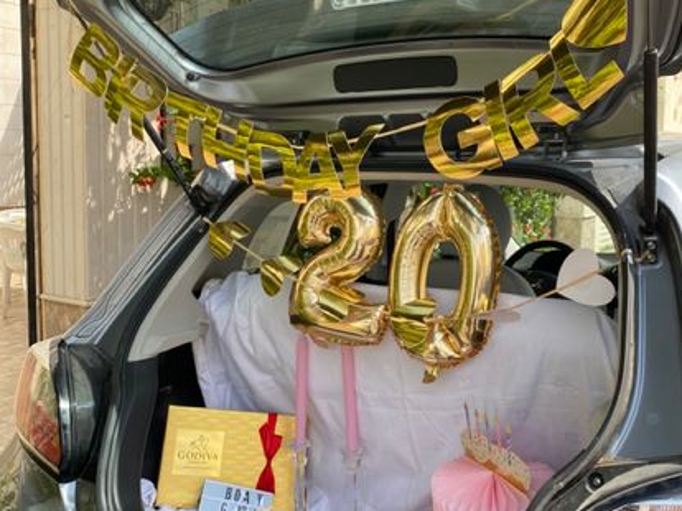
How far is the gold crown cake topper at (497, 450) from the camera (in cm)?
162.6
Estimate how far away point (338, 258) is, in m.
1.940
